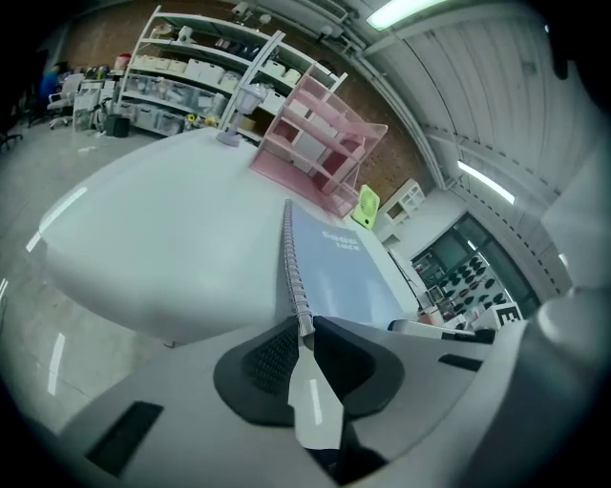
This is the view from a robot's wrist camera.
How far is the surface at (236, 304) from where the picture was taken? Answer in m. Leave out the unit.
0.110

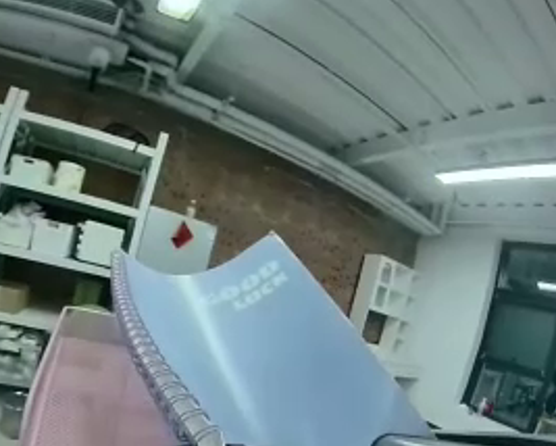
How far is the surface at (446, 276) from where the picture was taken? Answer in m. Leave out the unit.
4.095

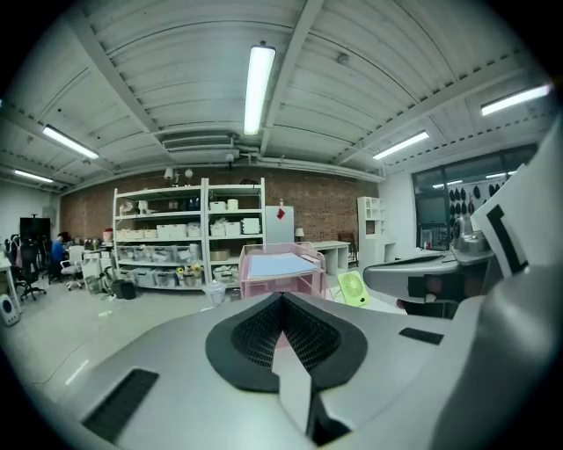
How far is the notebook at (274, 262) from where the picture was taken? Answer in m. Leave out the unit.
0.448

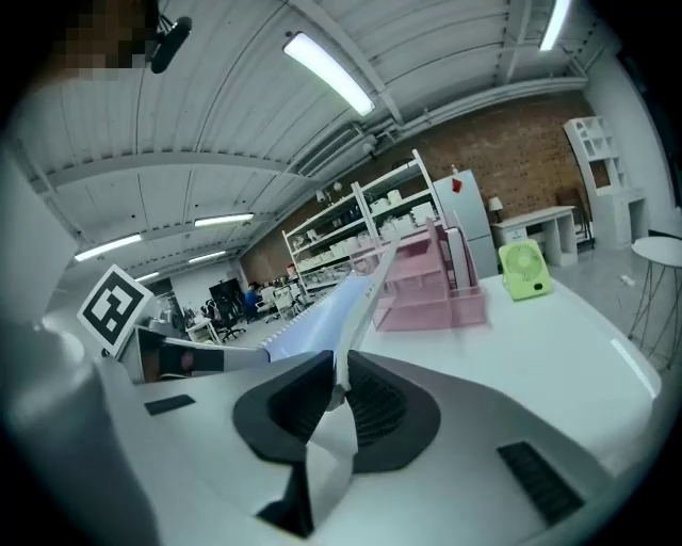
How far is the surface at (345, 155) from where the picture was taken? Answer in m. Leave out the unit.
2.349

